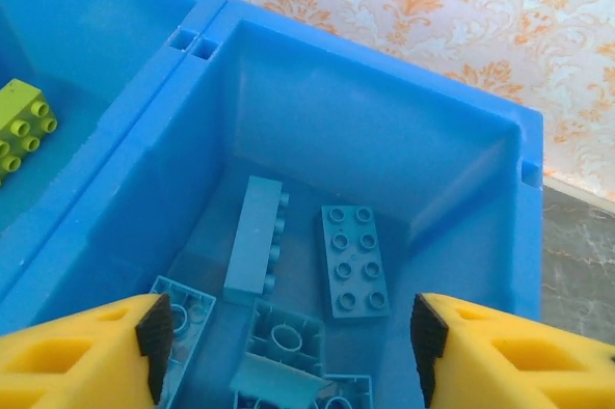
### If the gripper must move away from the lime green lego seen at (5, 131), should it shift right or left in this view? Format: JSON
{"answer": "right"}

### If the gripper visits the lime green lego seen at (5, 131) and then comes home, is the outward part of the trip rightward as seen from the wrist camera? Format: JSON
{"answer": "no"}

